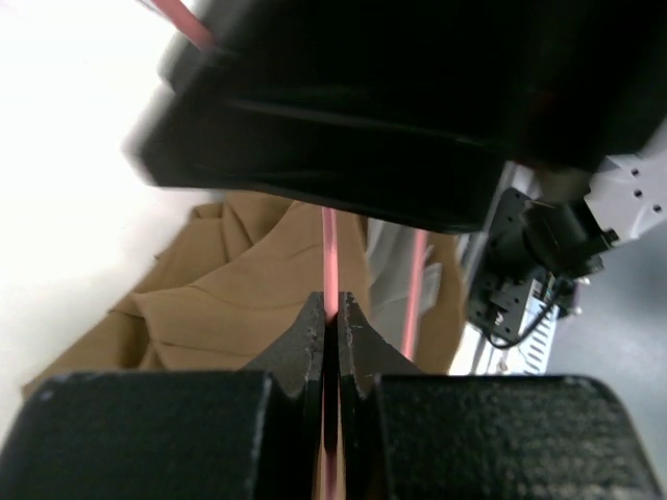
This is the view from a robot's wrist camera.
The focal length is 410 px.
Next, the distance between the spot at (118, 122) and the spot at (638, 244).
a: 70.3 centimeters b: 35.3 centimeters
a
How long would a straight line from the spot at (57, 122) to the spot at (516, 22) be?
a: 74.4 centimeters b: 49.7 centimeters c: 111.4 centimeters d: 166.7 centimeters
b
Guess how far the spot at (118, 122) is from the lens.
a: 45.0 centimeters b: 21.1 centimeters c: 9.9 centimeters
a
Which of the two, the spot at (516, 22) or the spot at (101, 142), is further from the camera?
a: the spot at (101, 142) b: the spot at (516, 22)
a
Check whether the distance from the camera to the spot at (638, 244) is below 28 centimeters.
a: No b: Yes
a
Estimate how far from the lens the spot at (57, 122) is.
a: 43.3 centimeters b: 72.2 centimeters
a
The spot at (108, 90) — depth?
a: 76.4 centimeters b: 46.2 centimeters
b
